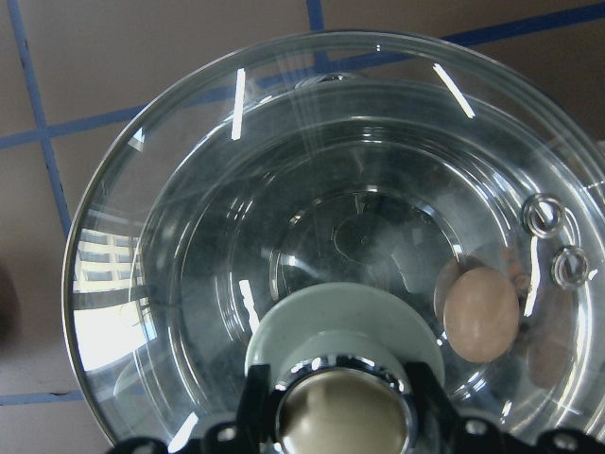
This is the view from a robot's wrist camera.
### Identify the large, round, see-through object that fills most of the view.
It looks like a clear glass or plastic bowl or lid.

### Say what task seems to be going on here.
The gripper seems to be picking up or placing something at a clear, round dish, though the exact goal isn't certain.

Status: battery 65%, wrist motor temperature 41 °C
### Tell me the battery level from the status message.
65%

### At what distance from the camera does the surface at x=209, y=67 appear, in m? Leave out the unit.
0.193

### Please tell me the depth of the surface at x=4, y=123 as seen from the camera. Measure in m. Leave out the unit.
0.378

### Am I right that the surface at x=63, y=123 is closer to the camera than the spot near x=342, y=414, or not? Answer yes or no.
no

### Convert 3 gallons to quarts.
12 quarts

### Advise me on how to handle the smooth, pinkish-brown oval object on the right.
Grip it gently and evenly, since it looks like an egg and could crack or roll away.

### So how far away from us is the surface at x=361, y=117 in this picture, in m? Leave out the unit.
0.230

